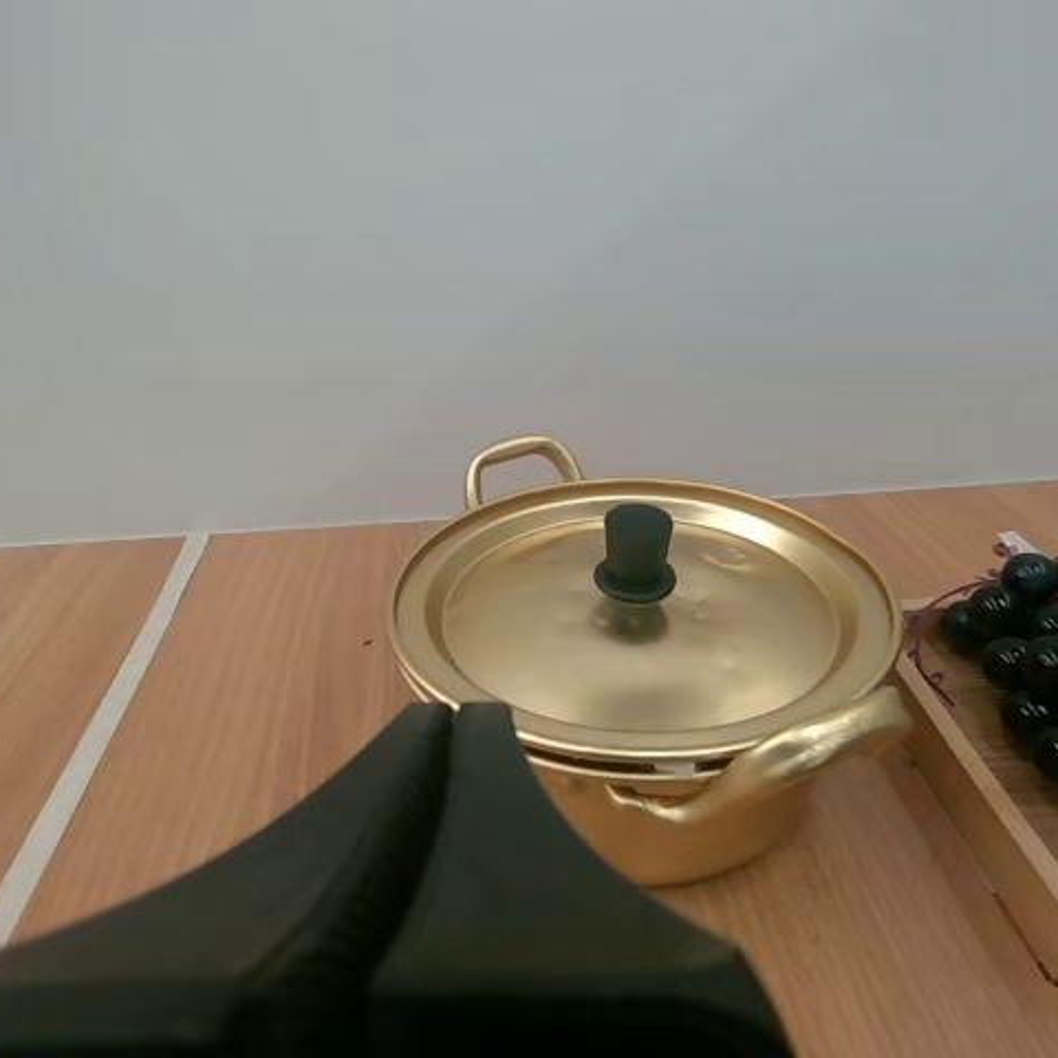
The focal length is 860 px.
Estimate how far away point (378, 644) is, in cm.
40.0
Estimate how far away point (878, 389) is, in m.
0.489
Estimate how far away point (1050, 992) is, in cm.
24.1
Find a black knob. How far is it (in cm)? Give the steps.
Location: (635, 552)
Opposite edges: (634, 503), (634, 602)
Size in the image = 602 - 503 = 99 px
Actual size ~ 3.3 cm
Depth = focal length * actual size / size in the image = 860 * 3.3 / 99 = 28.7 cm
